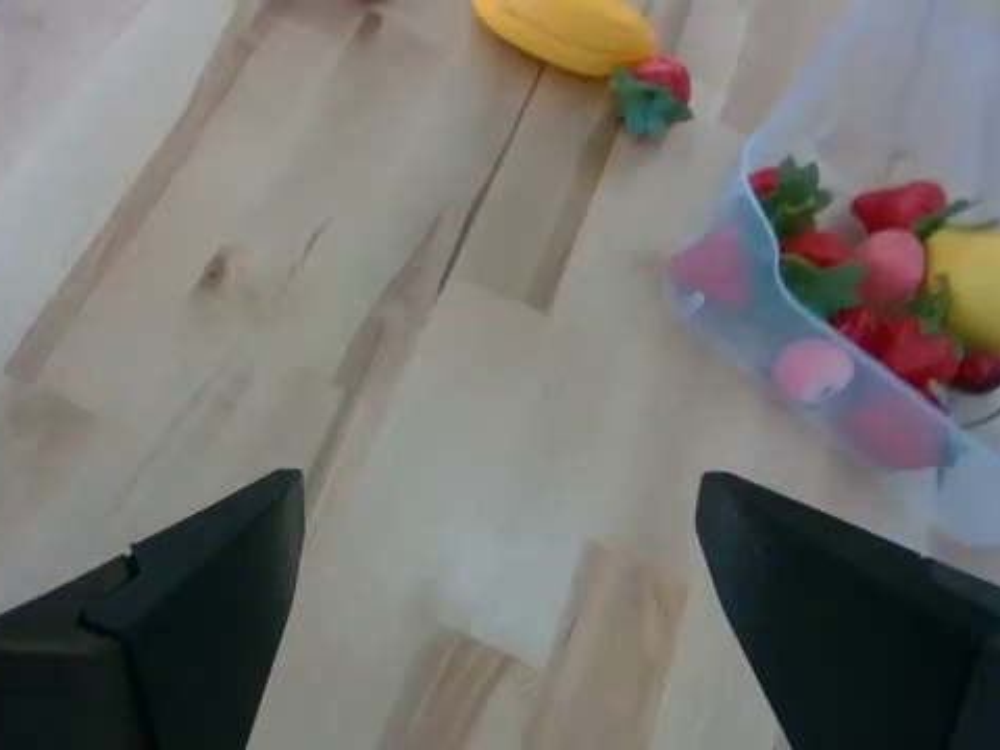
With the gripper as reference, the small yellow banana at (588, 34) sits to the right.
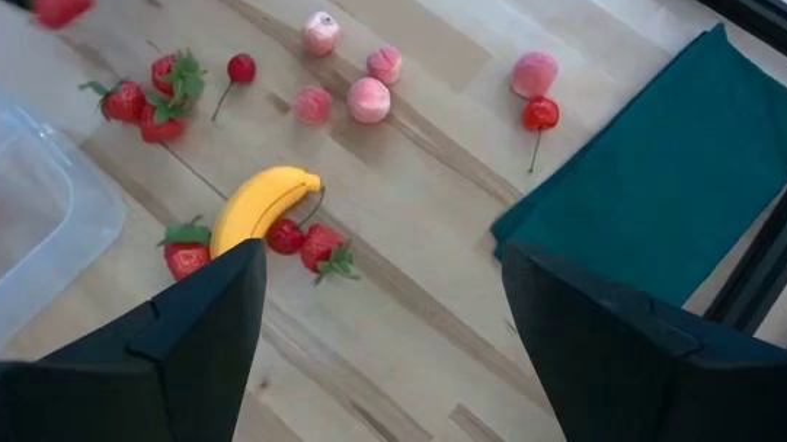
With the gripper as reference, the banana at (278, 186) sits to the left.
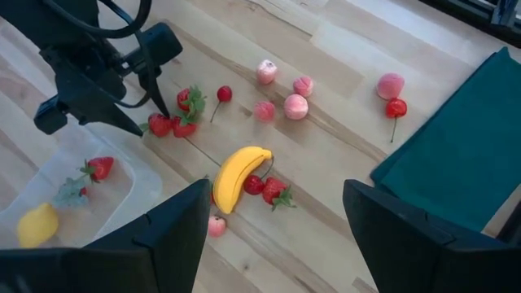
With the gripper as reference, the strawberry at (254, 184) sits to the left.
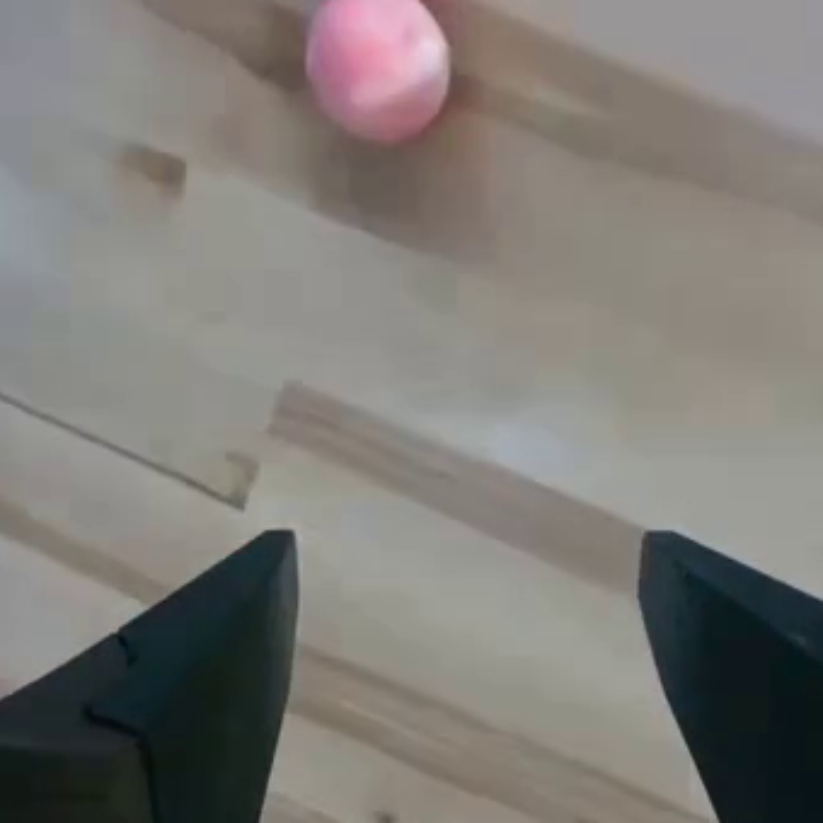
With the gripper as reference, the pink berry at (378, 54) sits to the left.
